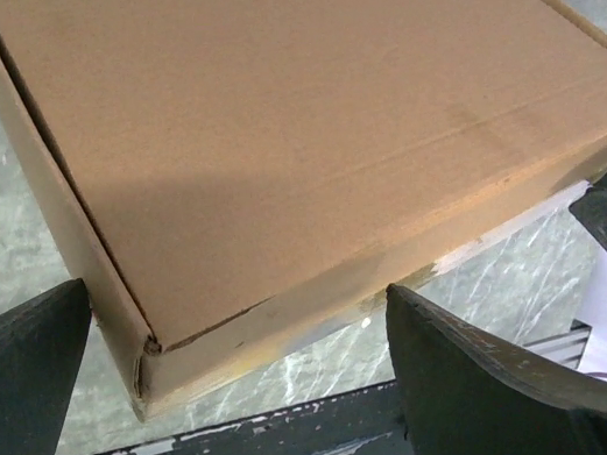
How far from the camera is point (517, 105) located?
19.3cm

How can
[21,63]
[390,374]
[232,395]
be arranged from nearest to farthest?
1. [21,63]
2. [232,395]
3. [390,374]

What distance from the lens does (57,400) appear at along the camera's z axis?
4.69 inches

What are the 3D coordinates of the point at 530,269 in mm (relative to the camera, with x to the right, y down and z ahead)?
(265, 50, 613)

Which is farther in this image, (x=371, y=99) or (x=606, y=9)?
(x=606, y=9)

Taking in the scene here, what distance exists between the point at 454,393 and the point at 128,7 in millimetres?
156

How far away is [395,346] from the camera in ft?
0.466

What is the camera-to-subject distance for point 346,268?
0.141 metres

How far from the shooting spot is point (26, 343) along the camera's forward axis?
10.2 centimetres

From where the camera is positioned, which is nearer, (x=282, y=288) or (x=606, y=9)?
(x=282, y=288)

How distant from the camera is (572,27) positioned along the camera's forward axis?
0.765 feet

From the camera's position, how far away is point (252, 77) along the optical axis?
16.3cm

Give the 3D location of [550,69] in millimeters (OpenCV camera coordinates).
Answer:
(99, -64, 211)

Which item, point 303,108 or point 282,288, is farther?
point 303,108

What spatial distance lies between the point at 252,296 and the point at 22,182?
191 millimetres

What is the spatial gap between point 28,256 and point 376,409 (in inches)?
14.83

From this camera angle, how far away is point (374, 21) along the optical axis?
0.643 ft

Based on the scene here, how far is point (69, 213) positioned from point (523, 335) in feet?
2.126

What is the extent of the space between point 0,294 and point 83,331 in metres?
0.164

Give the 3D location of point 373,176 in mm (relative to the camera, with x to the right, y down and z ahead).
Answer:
(21, -15, 153)

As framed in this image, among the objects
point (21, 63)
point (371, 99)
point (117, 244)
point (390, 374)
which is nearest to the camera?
point (117, 244)

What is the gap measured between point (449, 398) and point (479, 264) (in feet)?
1.528

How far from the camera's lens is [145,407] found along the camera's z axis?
0.137 m
